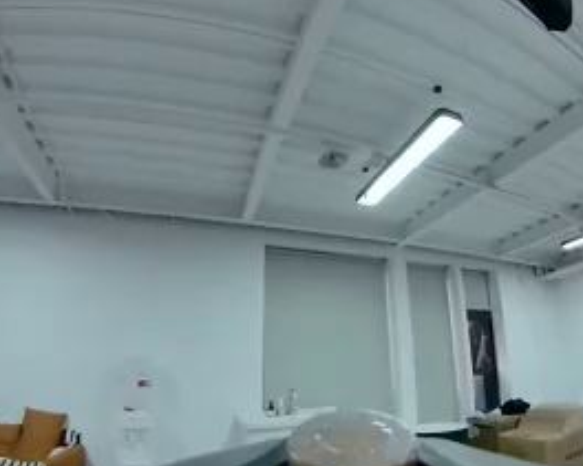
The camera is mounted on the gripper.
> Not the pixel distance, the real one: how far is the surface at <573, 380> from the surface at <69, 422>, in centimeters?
about 645.6 centimeters
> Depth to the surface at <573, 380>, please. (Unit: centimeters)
about 371.0 centimeters
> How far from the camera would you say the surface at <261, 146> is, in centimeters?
about 243.4 centimeters
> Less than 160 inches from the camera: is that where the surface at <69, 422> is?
yes
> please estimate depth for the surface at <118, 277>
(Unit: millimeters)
about 3034 millimeters
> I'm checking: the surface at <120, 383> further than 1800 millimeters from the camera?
yes
